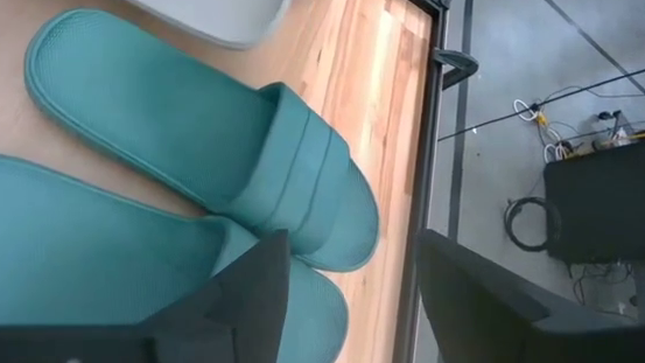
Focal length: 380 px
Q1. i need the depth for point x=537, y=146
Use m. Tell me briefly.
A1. Point x=537, y=146 sits about 2.5 meters away.

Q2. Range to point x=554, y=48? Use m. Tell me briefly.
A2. The camera is 2.9 meters from point x=554, y=48.

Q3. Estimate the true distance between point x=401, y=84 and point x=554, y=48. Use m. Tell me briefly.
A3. Best guess: 3.0 meters.

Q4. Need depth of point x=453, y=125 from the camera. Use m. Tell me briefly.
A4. About 2.1 meters from the camera.

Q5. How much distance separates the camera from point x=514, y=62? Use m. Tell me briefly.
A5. Approximately 2.6 meters.

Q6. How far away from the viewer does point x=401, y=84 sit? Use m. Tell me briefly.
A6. Around 0.6 meters.

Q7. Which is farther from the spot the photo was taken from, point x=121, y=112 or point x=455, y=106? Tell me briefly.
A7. point x=455, y=106

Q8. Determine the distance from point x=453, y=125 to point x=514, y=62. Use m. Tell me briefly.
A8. Just about 0.9 meters.

